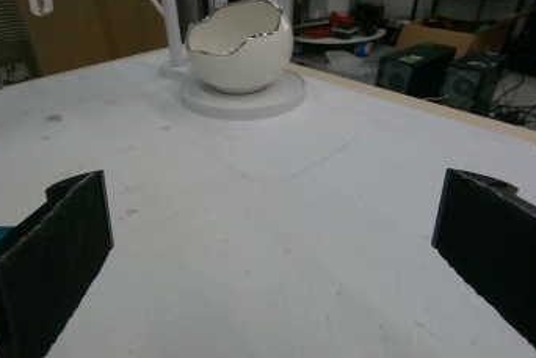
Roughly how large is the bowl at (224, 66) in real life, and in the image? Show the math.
Actual size ≈ 12.5 cm
Edges: (190, 62), (291, 33)
Apparent size = √((291 − 190)² + (62 − 33)²) = 105 px
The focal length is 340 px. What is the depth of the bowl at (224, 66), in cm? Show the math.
Distance = focal length × actual size / apparent size = 340 × 12.5 / 105 = 40.5 cm
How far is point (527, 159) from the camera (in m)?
0.31
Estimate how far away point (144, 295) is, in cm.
20.7
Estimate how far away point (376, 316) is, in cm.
18.8
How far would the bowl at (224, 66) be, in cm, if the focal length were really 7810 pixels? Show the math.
Distance = focal length × actual size / apparent size = 7810 × 12.5 / 105 = 929.8 cm
